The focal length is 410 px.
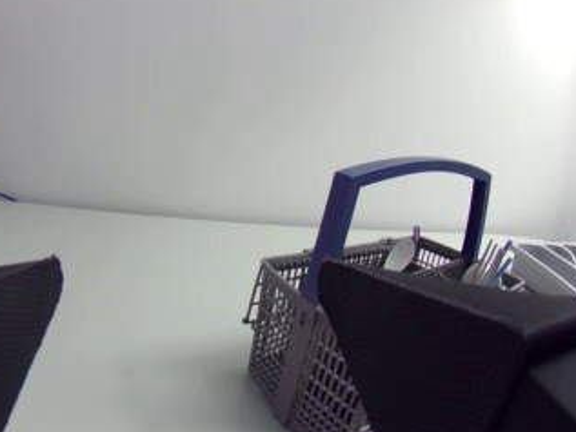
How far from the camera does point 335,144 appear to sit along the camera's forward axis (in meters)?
0.83

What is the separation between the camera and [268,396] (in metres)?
0.34

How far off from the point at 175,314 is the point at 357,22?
651 millimetres

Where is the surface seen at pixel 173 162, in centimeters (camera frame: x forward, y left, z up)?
(76.1, 21.8, 10.2)

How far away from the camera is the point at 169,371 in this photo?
350mm

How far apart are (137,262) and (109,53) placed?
1.329 feet

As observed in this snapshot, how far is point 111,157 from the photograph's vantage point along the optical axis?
2.393 ft

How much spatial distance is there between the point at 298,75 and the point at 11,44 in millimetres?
575

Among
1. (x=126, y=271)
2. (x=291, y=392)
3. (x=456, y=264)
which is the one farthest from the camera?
(x=126, y=271)

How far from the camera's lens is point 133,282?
0.50m

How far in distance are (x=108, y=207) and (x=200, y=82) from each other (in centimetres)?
30.8

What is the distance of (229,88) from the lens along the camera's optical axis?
2.440 ft

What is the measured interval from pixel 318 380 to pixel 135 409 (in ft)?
0.48

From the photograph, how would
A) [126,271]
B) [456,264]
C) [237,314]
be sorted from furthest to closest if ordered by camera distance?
1. [126,271]
2. [237,314]
3. [456,264]

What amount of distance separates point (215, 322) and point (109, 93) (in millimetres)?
494

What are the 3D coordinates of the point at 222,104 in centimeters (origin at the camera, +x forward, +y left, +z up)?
(75.0, 12.0, 21.1)

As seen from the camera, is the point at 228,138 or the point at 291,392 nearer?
the point at 291,392

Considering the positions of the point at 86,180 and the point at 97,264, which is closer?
the point at 97,264

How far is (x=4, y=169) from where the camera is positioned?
68.3cm

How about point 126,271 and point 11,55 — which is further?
point 11,55

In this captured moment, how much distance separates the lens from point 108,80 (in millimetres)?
685

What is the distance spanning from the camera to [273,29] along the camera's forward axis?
730mm

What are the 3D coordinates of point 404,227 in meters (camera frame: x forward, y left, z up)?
(0.923, -0.269, -0.031)
